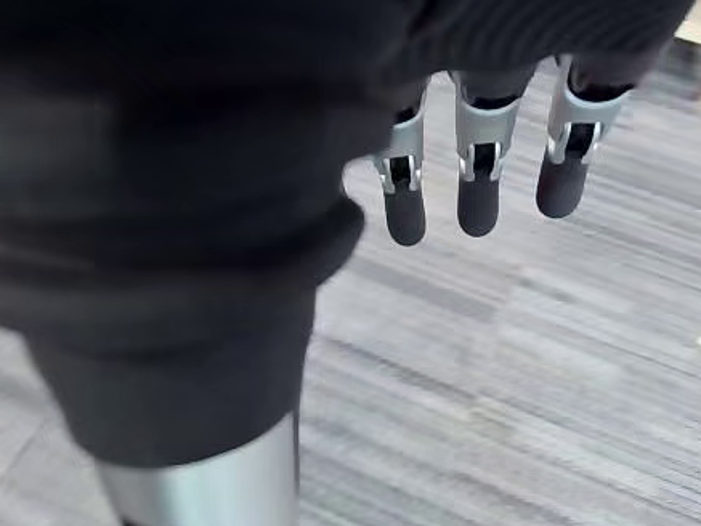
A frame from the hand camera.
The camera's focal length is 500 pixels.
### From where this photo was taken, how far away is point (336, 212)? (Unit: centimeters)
I'd estimate 6.8 cm.

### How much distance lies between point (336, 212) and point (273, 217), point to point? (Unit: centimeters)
0.9 cm

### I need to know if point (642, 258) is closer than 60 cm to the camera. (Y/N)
N

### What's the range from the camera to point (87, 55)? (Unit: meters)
That's 0.049 m.

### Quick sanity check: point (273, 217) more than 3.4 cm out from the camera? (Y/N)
Y

